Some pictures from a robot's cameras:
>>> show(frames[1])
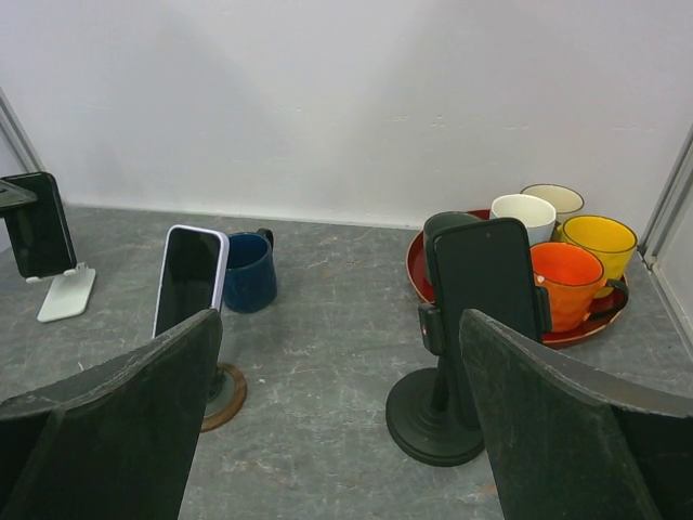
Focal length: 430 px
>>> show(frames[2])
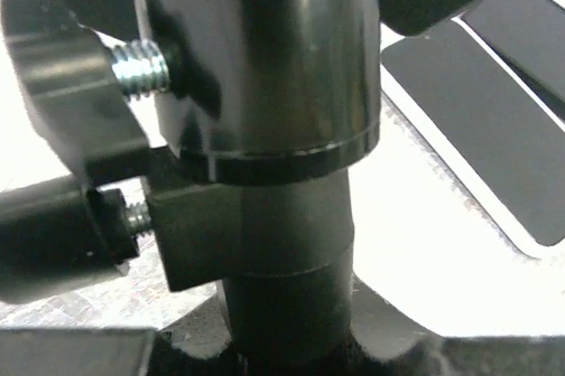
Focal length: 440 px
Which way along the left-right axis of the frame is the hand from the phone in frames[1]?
right
